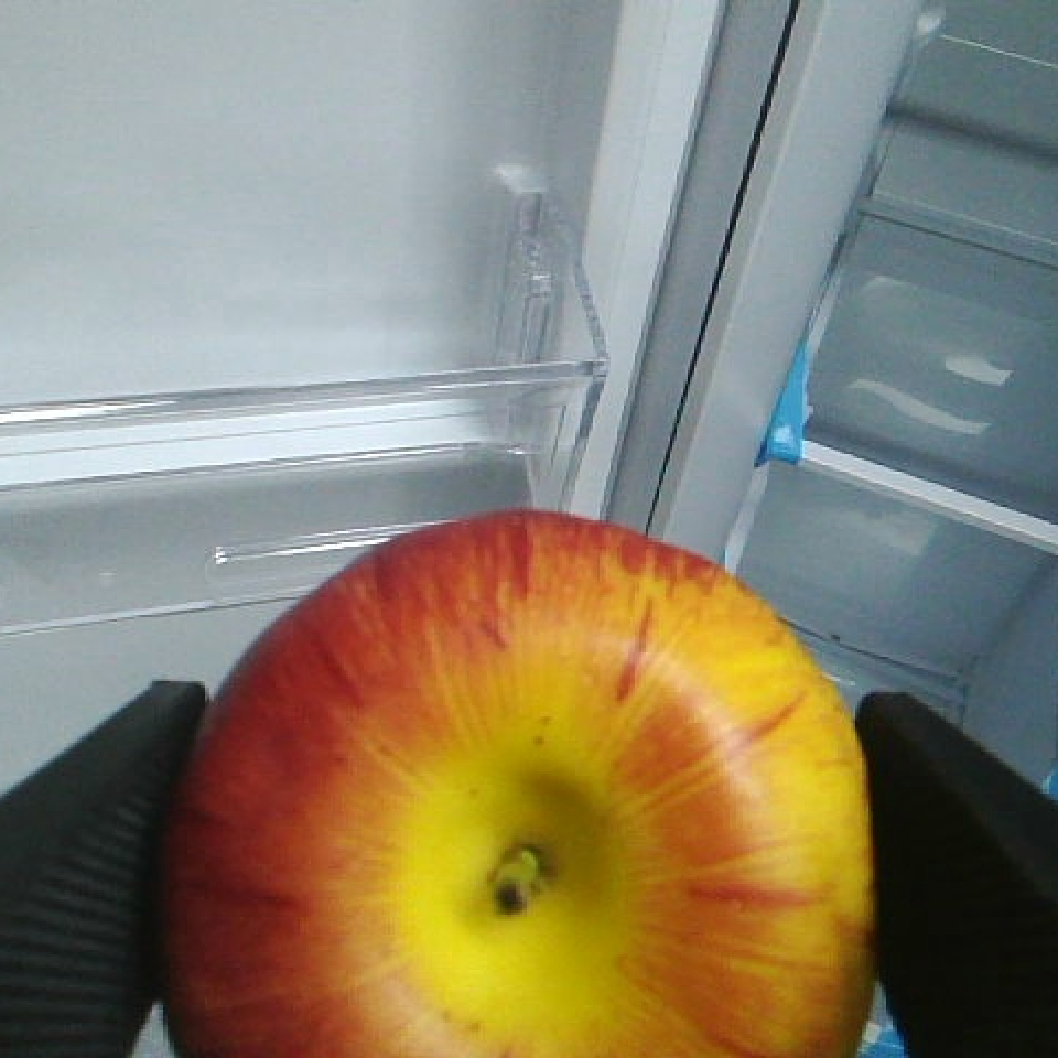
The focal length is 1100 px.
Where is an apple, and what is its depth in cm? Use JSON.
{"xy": [523, 799], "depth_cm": 9.8}
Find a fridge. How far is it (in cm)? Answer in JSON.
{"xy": [355, 274], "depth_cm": 34.9}
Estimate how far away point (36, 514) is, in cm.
33.8
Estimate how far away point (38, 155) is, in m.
0.33
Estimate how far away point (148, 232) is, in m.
0.35
